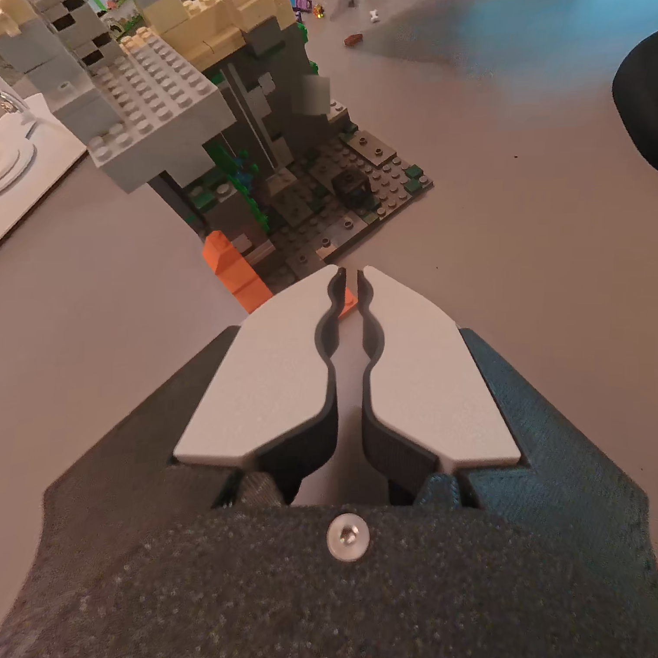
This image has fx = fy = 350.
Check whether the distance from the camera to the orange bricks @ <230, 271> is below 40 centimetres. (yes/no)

Yes

